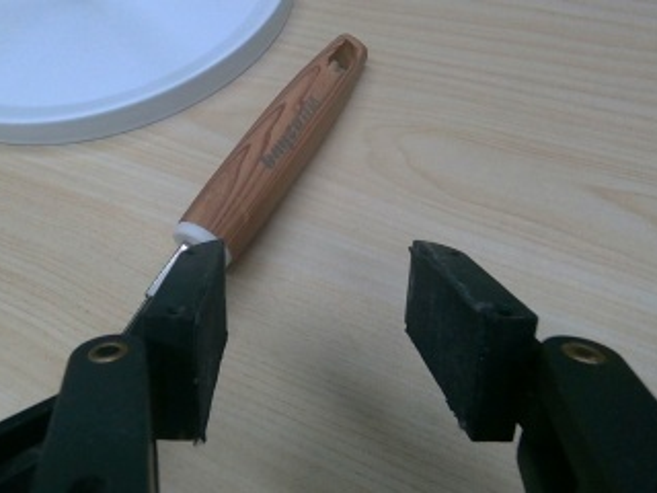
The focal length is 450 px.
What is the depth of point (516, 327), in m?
0.068
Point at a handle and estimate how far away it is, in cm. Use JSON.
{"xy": [235, 204], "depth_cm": 14.1}
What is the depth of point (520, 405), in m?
0.072
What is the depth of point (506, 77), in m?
0.190
